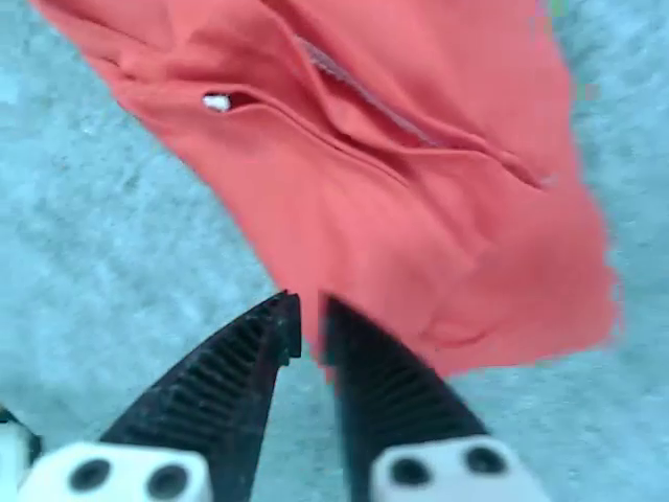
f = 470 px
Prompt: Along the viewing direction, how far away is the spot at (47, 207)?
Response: approx. 18.8 centimetres

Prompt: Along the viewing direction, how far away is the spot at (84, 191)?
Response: approx. 18.4 centimetres

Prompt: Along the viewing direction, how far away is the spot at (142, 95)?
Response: approx. 15.2 centimetres

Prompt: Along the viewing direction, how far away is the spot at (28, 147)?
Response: approx. 17.7 centimetres

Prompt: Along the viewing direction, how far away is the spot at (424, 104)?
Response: approx. 15.2 centimetres

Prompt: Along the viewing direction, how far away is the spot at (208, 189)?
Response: approx. 18.0 centimetres

